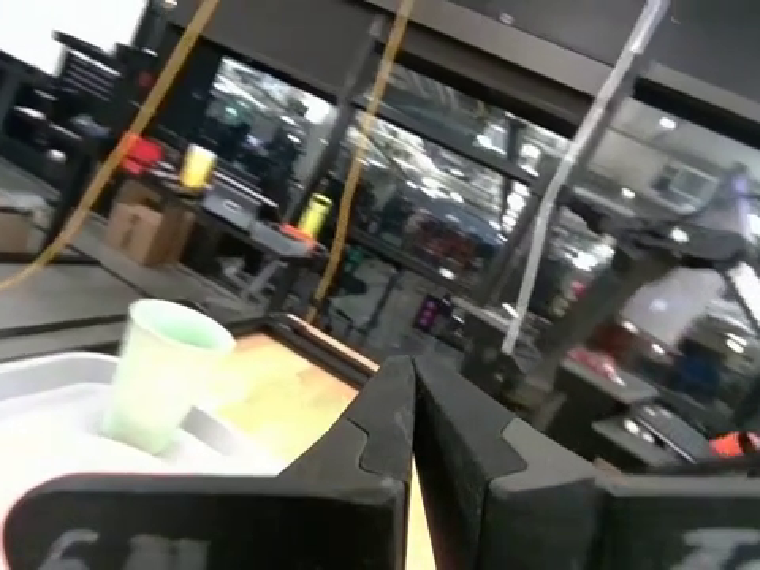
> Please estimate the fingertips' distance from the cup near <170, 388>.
32.6 cm
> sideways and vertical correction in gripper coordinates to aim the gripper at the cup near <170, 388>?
15.6 cm left; 14.9 cm down
